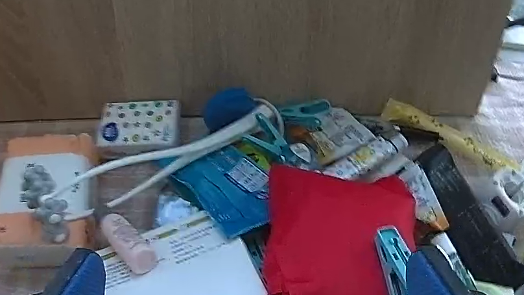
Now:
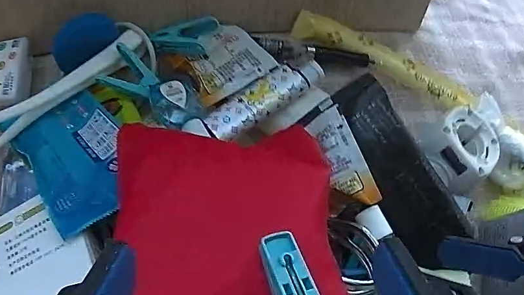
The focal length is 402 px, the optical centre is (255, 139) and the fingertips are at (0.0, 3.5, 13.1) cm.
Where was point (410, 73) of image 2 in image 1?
[470, 147]
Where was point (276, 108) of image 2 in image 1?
[374, 167]
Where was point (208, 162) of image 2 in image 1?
[336, 191]
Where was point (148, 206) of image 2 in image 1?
[297, 215]
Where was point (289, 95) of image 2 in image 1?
[384, 157]
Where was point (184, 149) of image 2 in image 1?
[318, 182]
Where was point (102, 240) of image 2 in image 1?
[248, 246]
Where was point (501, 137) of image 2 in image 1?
out of view
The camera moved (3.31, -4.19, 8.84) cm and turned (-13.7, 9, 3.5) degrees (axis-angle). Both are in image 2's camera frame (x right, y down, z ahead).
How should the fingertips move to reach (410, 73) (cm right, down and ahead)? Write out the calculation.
Match in image 1: (470, 147)
Lens distortion: too large to triangulate
Estimated depth ≈ 29.2 cm
Right of the camera ≈ 12.0 cm
Down from the camera ≈ -5.1 cm
From the fingertips = (right, down, depth) − fingertips = (12.0, -5.1, 29.2) − (0.0, 3.5, 13.1) = (12.0, -8.6, 16.1) cm
If I closed now, would that point be between the fingertips? no
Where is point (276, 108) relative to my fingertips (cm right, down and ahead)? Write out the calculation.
Match in image 1: (374, 167)
Lens distortion: small
Corrected for the turn = (374, 167) rotated by (13.7, -9, -3.5) degrees = (307, 65)
Parallax in y = 65 − 108 = -43 px
Pixels from centre = 65 − 139 = -74 px
Depth = (focal length × move down − pixels from centre × move ahead) ÷ parallax = (402 × (-4.19) − (-74) × 8.84) ÷ (-43) = (-1684.38 − (-654.16)) ÷ (-43) = -1030.22 ÷ (-43) = 24.0 cm
Right of the camera = (x − centre x) × depth ÷ focal length = (276 − 255) × 24.0 ÷ 402 = 1.3 cm
Down from the camera = (y − centre y) × depth ÷ focal length = (108 − 139) × 24.0 ÷ 402 = -1.9 cm
From the fingertips = (right, down, depth) − fingertips = (1.3, -1.9, 24.0) − (0.0, 3.5, 13.1) = (1.3, -5.4, 10.9) cm
If I closed now, would that point be between the fingertips? no
